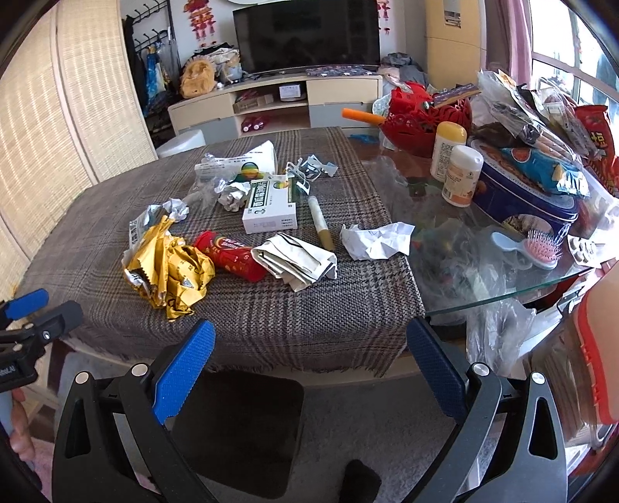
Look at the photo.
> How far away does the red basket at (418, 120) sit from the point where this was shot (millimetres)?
331 mm
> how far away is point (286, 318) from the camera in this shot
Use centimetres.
21 cm
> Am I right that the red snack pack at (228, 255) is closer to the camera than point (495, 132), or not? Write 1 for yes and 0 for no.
1
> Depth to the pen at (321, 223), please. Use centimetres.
27 cm
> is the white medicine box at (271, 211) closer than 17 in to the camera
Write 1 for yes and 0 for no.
1
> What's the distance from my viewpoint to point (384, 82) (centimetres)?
127 cm
